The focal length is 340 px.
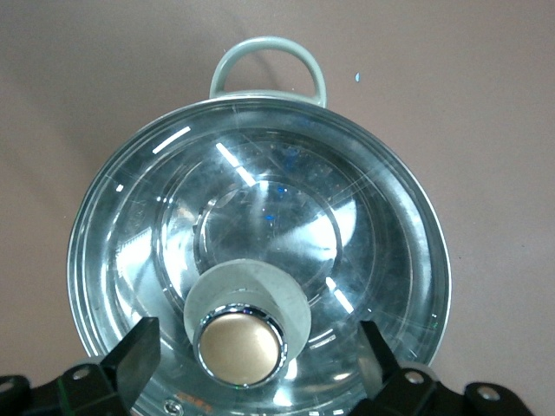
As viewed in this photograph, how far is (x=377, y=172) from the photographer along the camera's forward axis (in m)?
0.200

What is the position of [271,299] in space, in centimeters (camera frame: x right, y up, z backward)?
(-0.4, -4.5, -17.1)

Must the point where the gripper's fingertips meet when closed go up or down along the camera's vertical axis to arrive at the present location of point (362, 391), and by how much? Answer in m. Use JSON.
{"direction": "down", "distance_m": 0.051}

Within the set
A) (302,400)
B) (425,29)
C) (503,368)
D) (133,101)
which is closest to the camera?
(302,400)

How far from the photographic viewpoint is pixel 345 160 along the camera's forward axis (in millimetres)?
209

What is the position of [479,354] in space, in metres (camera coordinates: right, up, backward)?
(0.213, -0.152, -0.355)

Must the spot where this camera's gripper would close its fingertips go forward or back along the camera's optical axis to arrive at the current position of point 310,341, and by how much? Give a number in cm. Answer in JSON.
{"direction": "forward", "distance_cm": 6.4}

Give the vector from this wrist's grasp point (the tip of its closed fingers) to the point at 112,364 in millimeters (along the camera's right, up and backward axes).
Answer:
(-47, 10, 50)

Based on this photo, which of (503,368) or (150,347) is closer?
(150,347)

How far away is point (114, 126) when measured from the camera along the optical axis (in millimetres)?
333

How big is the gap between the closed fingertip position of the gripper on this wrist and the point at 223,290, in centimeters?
3.0

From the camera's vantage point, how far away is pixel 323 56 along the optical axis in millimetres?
312

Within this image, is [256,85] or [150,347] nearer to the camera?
[150,347]

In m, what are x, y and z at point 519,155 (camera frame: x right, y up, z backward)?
(0.230, 0.054, -0.319)

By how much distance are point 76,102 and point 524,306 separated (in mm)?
499

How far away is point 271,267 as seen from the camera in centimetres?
18.7

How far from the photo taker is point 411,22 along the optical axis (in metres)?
0.303

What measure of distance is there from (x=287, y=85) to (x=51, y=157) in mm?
250

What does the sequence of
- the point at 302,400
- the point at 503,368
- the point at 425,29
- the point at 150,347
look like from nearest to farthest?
the point at 150,347 → the point at 302,400 → the point at 425,29 → the point at 503,368

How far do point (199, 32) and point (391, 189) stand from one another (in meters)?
0.240

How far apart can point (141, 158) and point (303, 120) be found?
0.324 ft

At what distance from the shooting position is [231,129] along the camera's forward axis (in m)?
0.204

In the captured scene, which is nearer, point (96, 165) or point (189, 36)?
point (189, 36)

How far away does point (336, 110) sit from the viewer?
1.049 ft

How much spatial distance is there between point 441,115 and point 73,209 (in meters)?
0.381

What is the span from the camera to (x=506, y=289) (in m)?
0.342

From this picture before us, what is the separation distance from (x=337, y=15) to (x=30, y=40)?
0.965 feet
